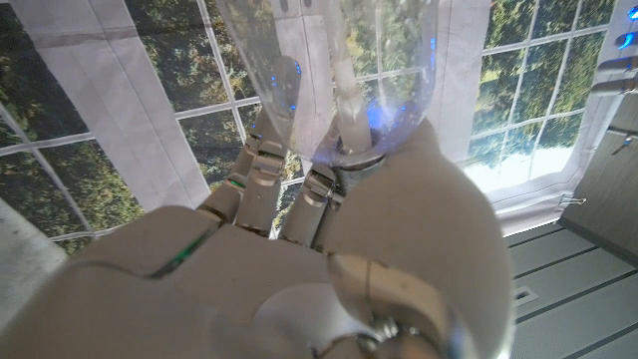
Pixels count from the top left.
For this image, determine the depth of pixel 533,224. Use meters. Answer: Roughly 0.870 meters.
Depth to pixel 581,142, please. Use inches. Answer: Roughly 28.7 inches.
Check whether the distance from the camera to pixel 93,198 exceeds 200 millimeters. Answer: Yes.
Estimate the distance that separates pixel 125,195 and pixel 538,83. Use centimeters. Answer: Roughly 109.1 centimeters.
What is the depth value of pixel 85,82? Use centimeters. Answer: Roughly 40.8 centimeters.
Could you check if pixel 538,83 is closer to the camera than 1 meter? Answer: Yes.
